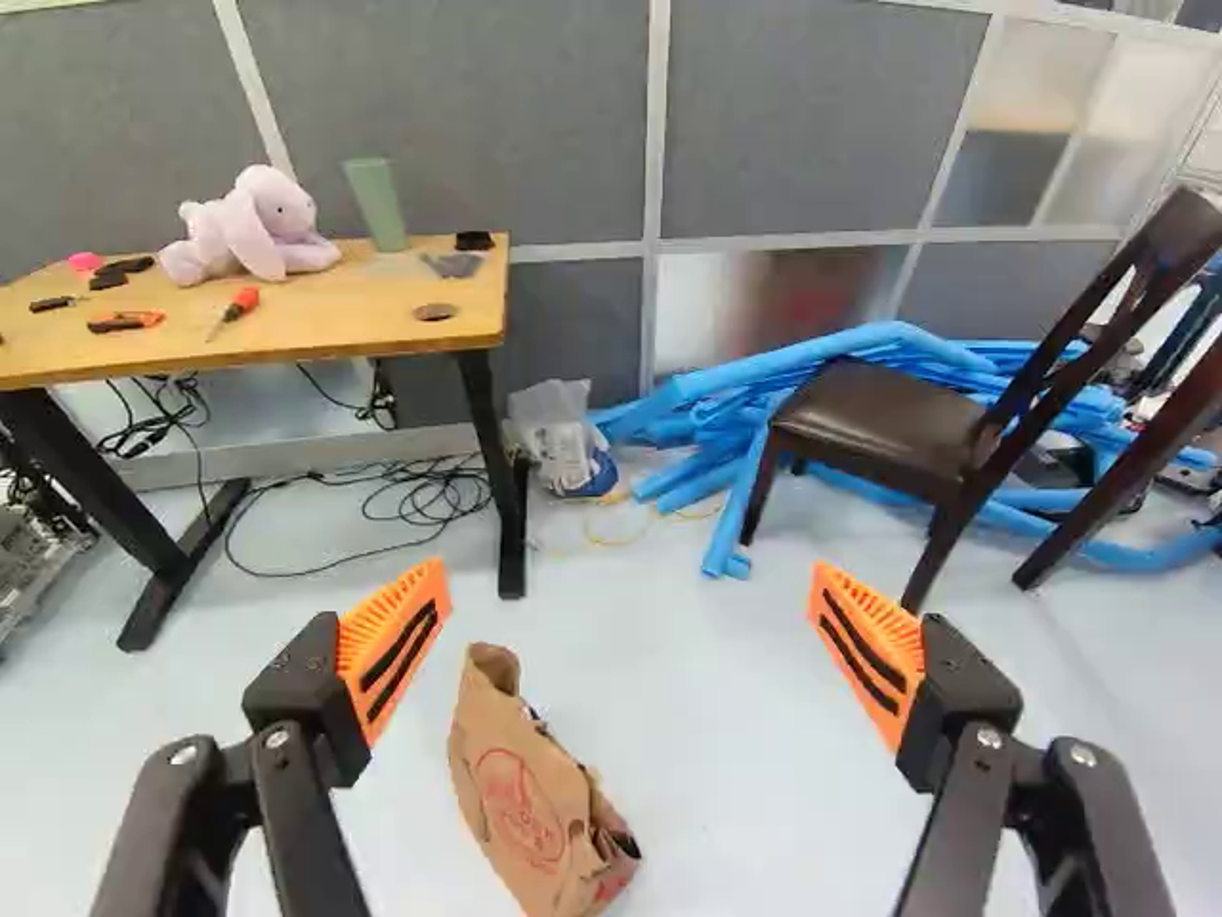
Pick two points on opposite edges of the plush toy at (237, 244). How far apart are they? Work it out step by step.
Physical size ~ 29.2 cm
Edges: (171, 280), (314, 203)
Size in pixels = sqrt((314 - 171)**2 + (280 - 203)**2) = 162 px
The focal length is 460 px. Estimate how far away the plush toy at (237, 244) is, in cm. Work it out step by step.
Depth = focal length * physical size / size in pixels = 460 * 29.2 / 162 = 82.9 cm
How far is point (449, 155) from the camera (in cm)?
102.5
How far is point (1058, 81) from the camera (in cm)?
115.3
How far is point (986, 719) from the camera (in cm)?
11.6
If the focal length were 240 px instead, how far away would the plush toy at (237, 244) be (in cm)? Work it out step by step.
Depth = focal length * physical size / size in pixels = 240 * 29.2 / 162 = 43.3 cm
